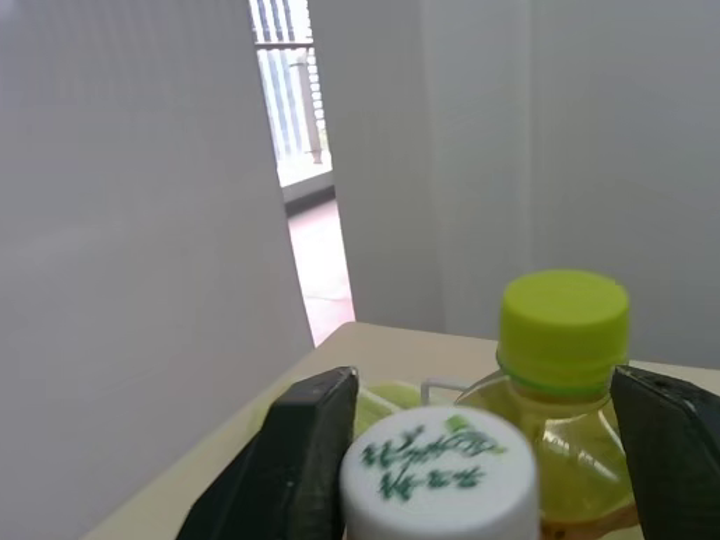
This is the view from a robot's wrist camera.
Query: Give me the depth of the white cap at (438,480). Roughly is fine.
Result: 7 cm or so.
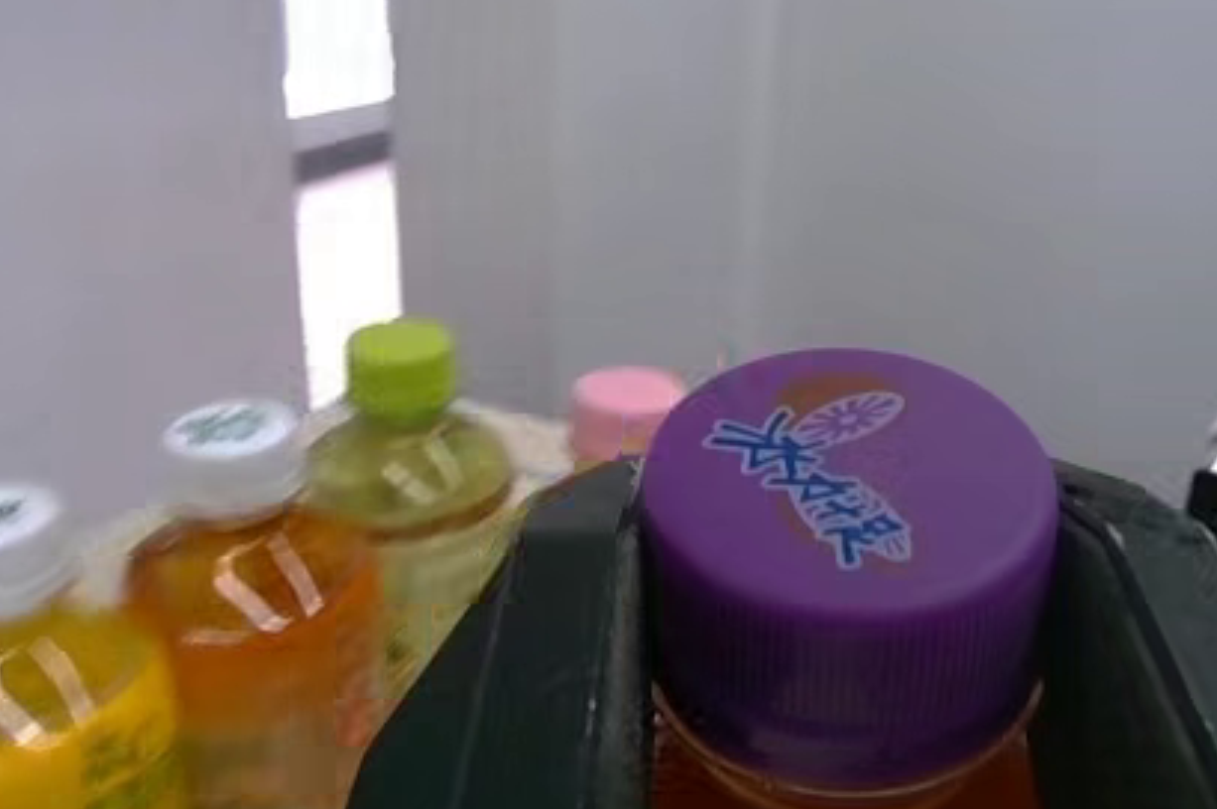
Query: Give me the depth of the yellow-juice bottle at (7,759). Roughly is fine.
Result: 23 cm or so.
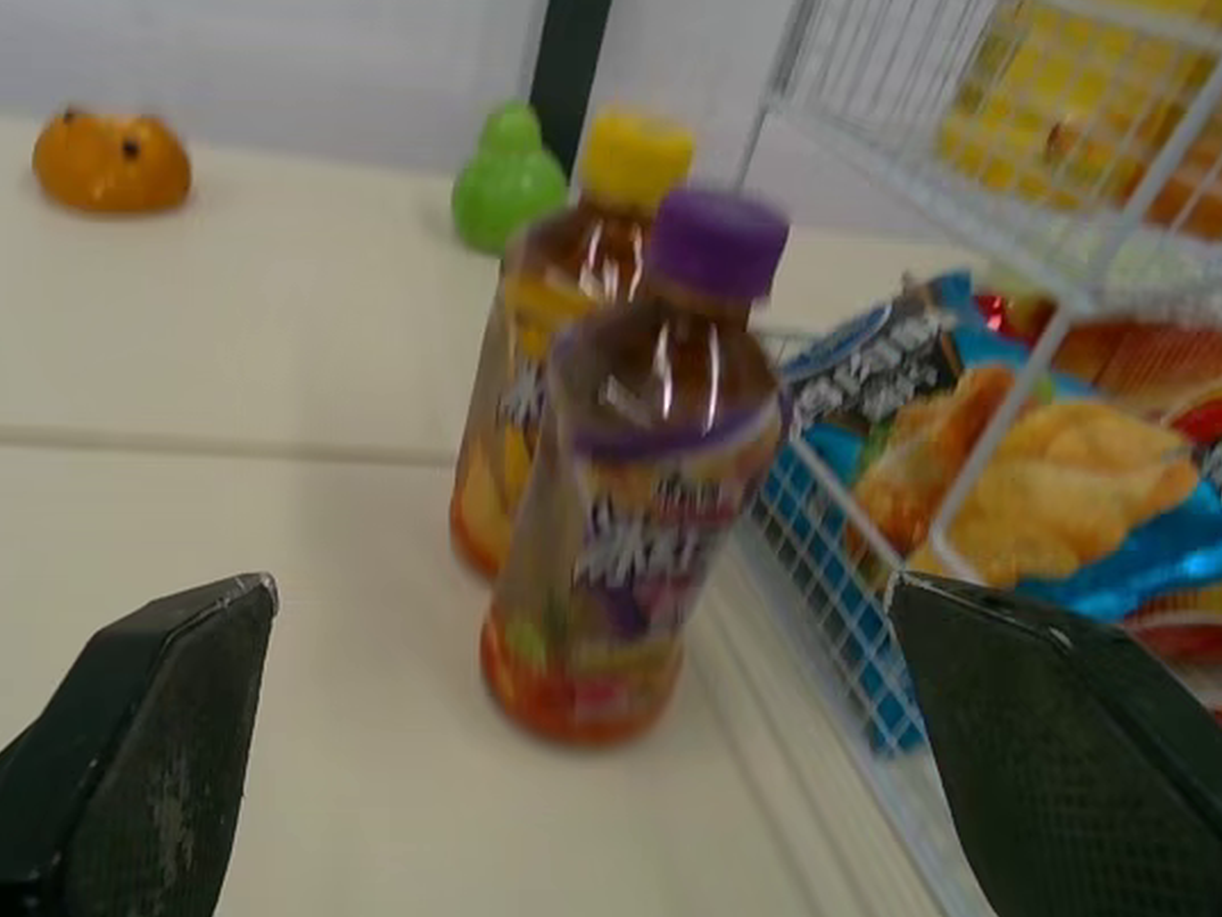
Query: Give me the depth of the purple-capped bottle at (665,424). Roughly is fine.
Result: 20 cm or so.
